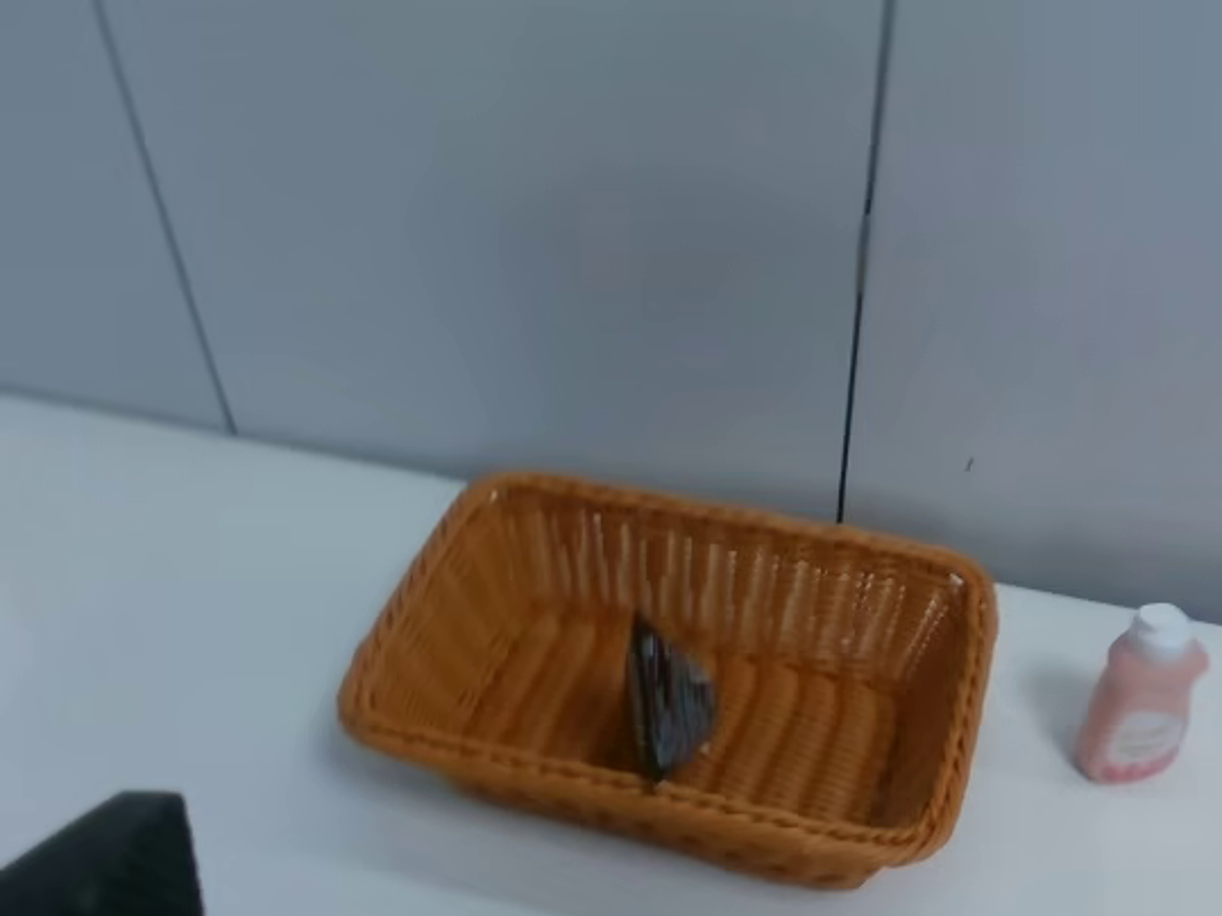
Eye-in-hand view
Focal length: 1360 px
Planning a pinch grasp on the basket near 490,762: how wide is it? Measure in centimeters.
Somewhere near 17.7 cm.
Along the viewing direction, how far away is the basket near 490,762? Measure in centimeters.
I'd estimate 60.6 cm.
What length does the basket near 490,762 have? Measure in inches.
It's about 11.6 in long.
